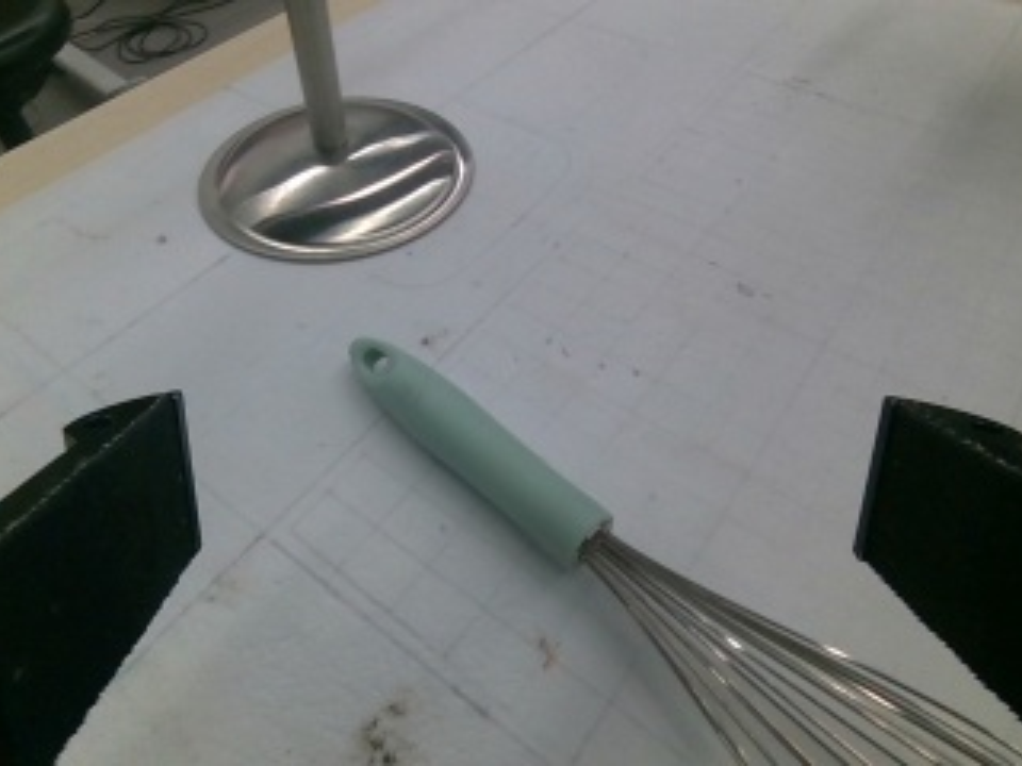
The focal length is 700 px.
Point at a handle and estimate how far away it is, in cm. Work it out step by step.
Position in the image: (435, 413)
Opposite edges: (451, 467), (493, 418)
Size in pixels = √((493 − 451)² + (467 − 418)²) = 65 px
Actual size ≈ 2.3 cm
Depth = focal length × actual size ÷ size in pixels = 700 × 2.3 ÷ 65 = 24.8 cm
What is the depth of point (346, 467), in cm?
26.1
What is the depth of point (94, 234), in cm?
35.3
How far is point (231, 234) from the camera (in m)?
0.35
